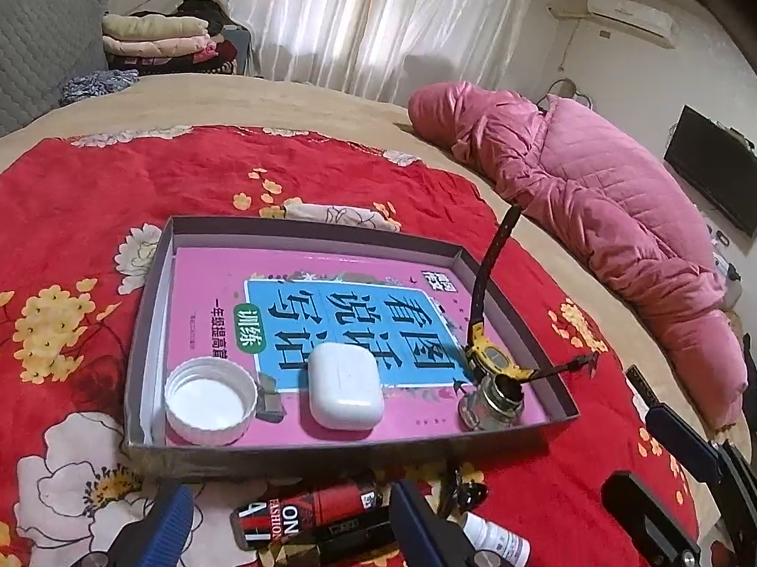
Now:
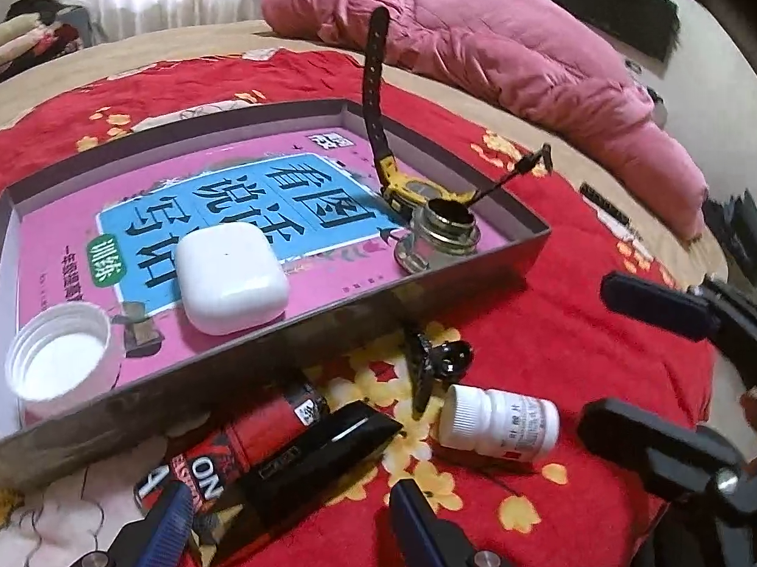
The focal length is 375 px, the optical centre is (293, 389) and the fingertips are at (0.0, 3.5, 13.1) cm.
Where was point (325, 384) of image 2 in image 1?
[385, 484]
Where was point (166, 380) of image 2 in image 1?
[288, 452]
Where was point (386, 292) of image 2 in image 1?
[444, 439]
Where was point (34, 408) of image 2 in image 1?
[184, 429]
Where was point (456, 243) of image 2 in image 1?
[504, 413]
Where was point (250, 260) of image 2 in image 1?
[363, 383]
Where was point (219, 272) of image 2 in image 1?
[343, 386]
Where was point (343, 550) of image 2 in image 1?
out of view
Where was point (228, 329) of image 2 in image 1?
[335, 426]
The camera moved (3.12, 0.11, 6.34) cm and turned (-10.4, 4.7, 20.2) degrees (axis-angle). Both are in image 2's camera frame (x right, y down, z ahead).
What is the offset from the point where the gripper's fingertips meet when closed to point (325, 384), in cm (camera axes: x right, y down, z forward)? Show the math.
Match in image 1: (385, 484)
Lens distortion: too large to triangulate
Depth ~ 15.4 cm
Right of the camera = (x - centre x) * depth / focal length = (325 - 293) * 15.4 / 375 = 1.3 cm
Down from the camera = (y - centre y) * depth / focal length = (384 - 389) * 15.4 / 375 = -0.2 cm
Offset = (right, down, depth) - fingertips = (1.3, -0.2, 15.4) - (0.0, 3.5, 13.1) = (1.3, -3.7, 2.3) cm
Is that point where the fingertips would close? no
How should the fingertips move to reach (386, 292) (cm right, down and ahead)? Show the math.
Match in image 1: (444, 439)
Lens distortion: too large to triangulate
Depth ~ 13.1 cm
Right of the camera ~ 3.4 cm
Down from the camera ~ -3.5 cm
Offset = (right, down, depth) - fingertips = (3.4, -3.5, 13.1) - (0.0, 3.5, 13.1) = (3.4, -7.0, 0.0) cm
Is that point where the fingertips would close? no
